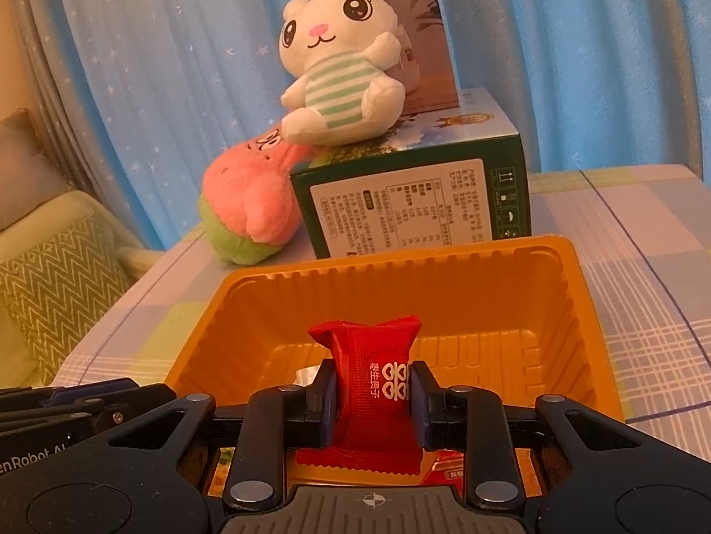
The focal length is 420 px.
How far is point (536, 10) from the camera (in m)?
0.491
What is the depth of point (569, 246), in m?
0.260
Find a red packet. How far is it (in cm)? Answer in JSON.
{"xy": [373, 427], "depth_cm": 12.2}
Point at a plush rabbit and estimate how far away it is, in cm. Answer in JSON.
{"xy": [339, 43], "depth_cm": 33.5}
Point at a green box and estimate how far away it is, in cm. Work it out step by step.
Position in the image: (444, 177)
Endpoints: (295, 192), (524, 158)
Span in pixels = √((524 − 295)² + (192 − 158)²) = 232 px
Actual span ≈ 20.2 cm
Depth = focal length × actual span ÷ span in pixels = 420 × 20.2 ÷ 232 = 36.6 cm
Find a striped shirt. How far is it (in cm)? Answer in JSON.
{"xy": [339, 81], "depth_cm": 34.3}
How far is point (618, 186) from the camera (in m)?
0.465
